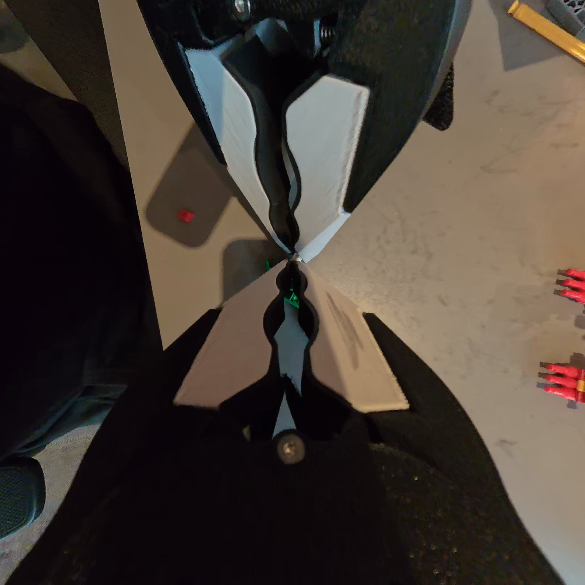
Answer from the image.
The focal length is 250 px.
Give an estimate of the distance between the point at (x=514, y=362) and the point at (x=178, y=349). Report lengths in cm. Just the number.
19.0
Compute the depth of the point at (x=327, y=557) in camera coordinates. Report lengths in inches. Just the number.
1.5
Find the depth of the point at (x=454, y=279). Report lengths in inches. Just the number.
6.1
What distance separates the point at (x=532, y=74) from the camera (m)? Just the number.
0.161
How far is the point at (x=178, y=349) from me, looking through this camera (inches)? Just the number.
3.1
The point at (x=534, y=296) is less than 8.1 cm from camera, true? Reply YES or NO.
NO.
